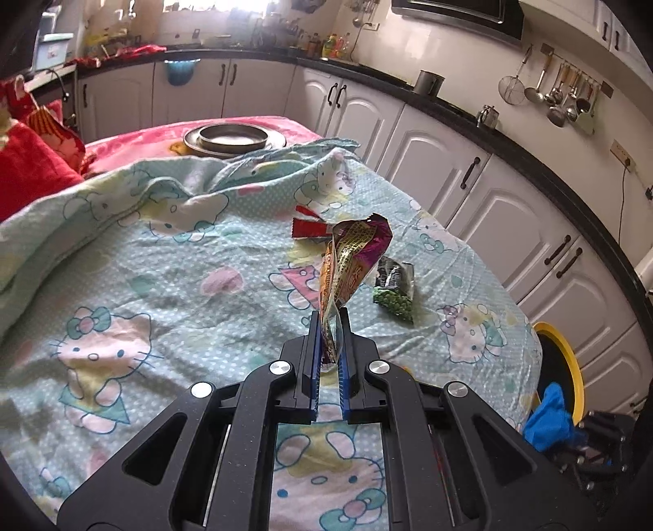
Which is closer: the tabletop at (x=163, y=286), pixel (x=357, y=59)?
the tabletop at (x=163, y=286)

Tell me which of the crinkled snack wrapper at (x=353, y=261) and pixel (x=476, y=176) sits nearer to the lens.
the crinkled snack wrapper at (x=353, y=261)

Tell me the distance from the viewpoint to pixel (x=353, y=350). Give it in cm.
approximately 9 cm

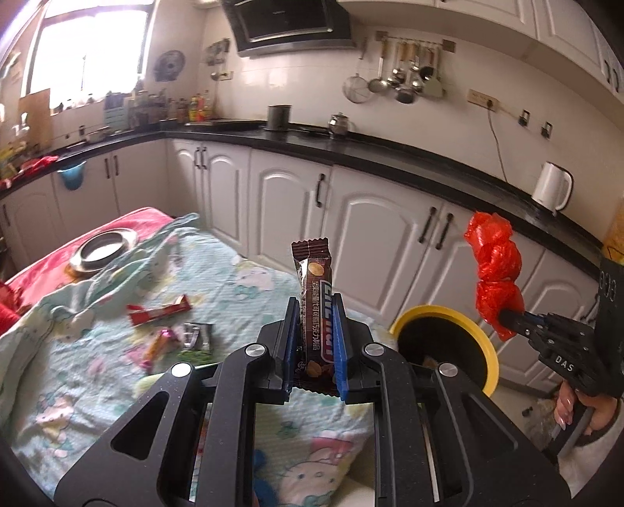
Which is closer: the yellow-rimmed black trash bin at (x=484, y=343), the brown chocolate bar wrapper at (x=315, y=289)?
the brown chocolate bar wrapper

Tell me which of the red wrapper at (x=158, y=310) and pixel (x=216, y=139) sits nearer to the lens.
the red wrapper at (x=158, y=310)

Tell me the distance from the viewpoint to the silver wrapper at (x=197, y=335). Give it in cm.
approximately 30 cm

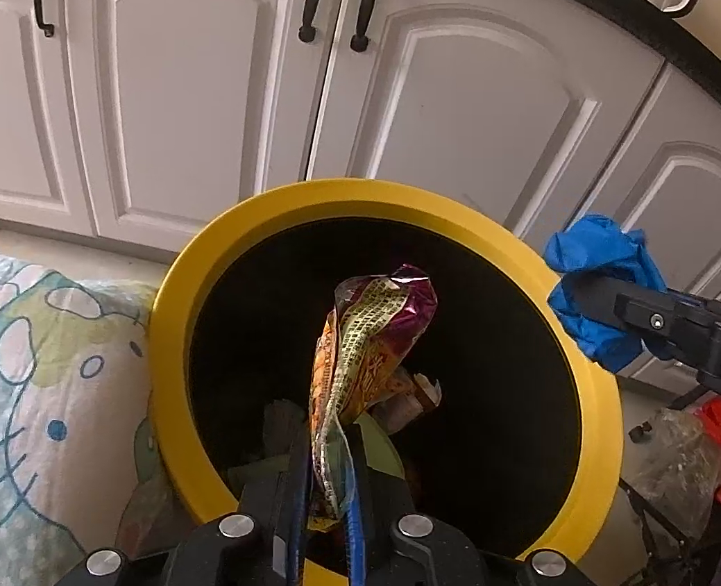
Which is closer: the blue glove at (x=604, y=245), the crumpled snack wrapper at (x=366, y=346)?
the crumpled snack wrapper

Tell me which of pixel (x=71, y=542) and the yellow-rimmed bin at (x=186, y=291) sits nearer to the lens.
pixel (x=71, y=542)

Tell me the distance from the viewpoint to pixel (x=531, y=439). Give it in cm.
approximately 28 cm

